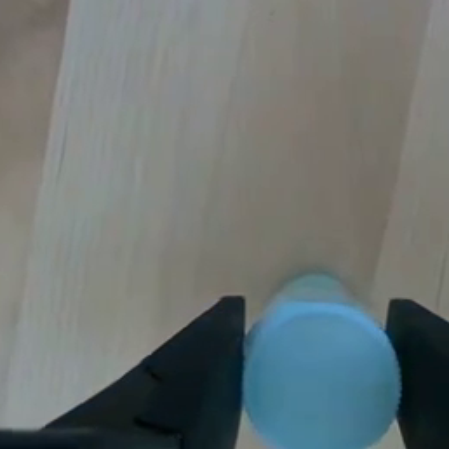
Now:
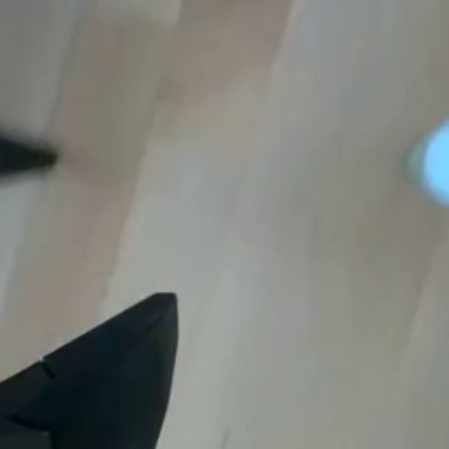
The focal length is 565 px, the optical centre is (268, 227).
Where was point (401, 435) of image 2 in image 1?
out of view
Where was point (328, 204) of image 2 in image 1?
hidden
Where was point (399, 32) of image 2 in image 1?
[242, 100]
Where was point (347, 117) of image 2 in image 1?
[174, 245]
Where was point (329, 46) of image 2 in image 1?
[131, 132]
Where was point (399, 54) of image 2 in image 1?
[246, 137]
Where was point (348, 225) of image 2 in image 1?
hidden
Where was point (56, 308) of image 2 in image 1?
out of view
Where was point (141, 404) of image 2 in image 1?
on the gripper
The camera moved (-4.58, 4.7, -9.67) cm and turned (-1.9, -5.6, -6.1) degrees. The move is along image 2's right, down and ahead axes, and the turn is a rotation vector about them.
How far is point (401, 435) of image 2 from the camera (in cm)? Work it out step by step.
Same point in image 1: out of view, so can't triangulate
Depth by eye: about 26.3 cm
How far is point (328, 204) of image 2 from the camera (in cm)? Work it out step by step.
Same point in image 1: hidden, so can't triangulate
Depth by eye: about 25.6 cm
